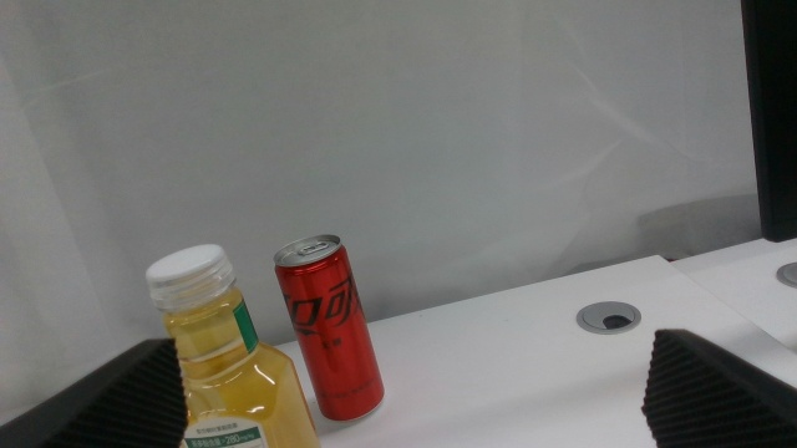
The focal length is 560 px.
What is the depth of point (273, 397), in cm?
29.5
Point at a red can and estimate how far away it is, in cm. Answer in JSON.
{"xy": [314, 268], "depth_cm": 41.6}
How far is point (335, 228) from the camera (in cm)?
61.2
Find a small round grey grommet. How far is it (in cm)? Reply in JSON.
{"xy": [607, 317], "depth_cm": 53.0}
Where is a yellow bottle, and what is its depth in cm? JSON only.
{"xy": [244, 397], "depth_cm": 28.8}
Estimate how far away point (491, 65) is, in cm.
58.4
